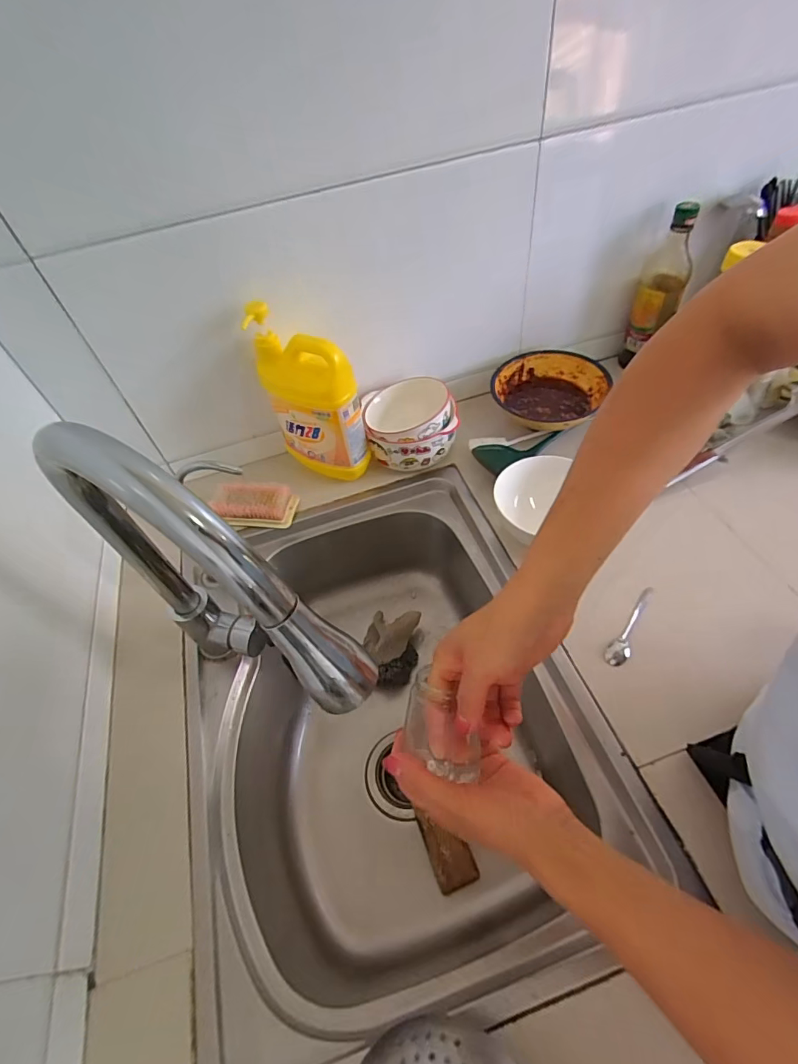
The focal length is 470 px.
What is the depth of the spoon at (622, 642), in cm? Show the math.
Opposite edges: (652, 590), (605, 662)
Actual size parallel to the image plane ≈ 9.8 cm
Size in the image = √((652 − 605)² + (662 − 590)²) = 86 px
Distance from the camera = focal length × actual size ÷ size in the image = 470 × 9.8 ÷ 86 = 53.6 cm
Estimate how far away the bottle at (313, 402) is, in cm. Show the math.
Opposite edges: (263, 302), (326, 477)
Actual size parallel to the image plane ≈ 25.8 cm
Size in the image = √((326 − 263)² + (477 − 302)²) = 186 px
Distance from the camera = focal length × actual size ÷ size in the image = 470 × 25.8 ÷ 186 = 65.2 cm
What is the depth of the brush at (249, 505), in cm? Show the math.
Opposite edges: (209, 503), (298, 508)
Actual size parallel to the image plane ≈ 13.2 cm
Size in the image = √((298 − 209)² + (508 − 503)²) = 89 px
Distance from the camera = focal length × actual size ÷ size in the image = 470 × 13.2 ÷ 89 = 69.7 cm
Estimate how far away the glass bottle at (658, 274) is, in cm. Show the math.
Opposite edges: (687, 201), (624, 367)
Actual size parallel to the image plane ≈ 28.2 cm
Size in the image = √((687 − 624)² + (367 − 201)²) = 178 px
Distance from the camera = focal length × actual size ÷ size in the image = 470 × 28.2 ÷ 178 = 74.5 cm
